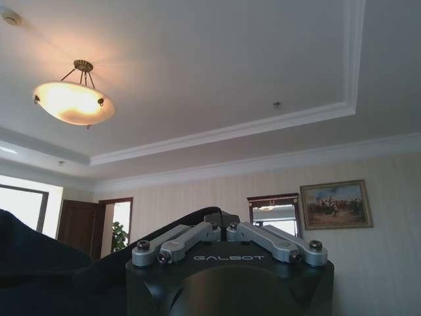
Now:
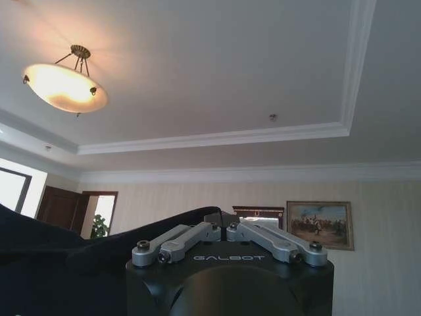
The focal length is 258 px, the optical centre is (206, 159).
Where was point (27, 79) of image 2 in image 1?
[38, 99]
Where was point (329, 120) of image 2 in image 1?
[334, 101]
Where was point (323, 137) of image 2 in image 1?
[329, 118]
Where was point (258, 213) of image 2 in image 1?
[273, 202]
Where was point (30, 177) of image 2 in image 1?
[47, 193]
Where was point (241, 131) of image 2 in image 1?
[246, 123]
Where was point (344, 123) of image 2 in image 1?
[349, 102]
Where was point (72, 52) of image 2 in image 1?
[75, 68]
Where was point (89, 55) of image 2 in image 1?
[91, 68]
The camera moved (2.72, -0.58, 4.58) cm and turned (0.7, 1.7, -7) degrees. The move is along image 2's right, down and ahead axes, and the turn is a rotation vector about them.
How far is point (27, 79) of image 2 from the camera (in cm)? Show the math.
Match in image 1: (38, 99)
Lens distortion: small
Corrected for the turn = (38, 99) rotated by (-0.7, -1.7, 7) degrees = (36, 80)
Disparity in x = 36 - 27 = 9 px, too small to triangulate
Depth by eye: about 168.9 cm
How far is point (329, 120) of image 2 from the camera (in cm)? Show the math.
Match in image 1: (334, 101)
Lens distortion: small
Corrected for the turn = (334, 101) rotated by (-0.7, -1.7, 7) degrees = (330, 120)
Disparity in x = 330 - 329 = 1 px, too small to triangulate
Depth by eye: about 263.6 cm
